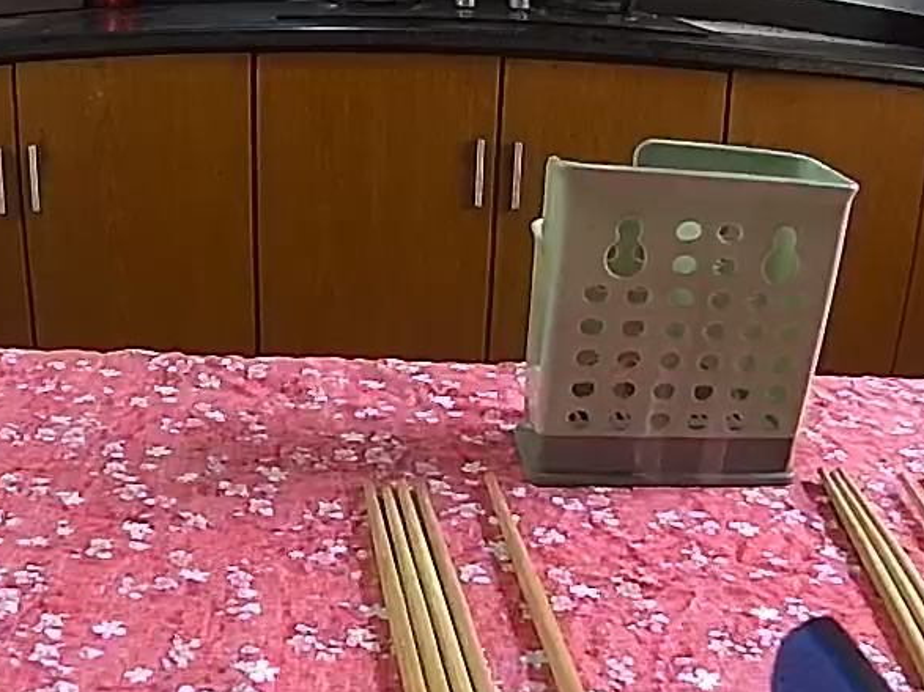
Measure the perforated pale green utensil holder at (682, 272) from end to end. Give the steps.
Real size ≈ 15.5 cm
Endpoints: (669, 484), (701, 143)
Apparent size = sqrt((701 - 669)^2 + (484 - 143)^2) = 342 px
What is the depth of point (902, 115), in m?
1.454
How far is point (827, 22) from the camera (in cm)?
192.2
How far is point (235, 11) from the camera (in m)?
1.613
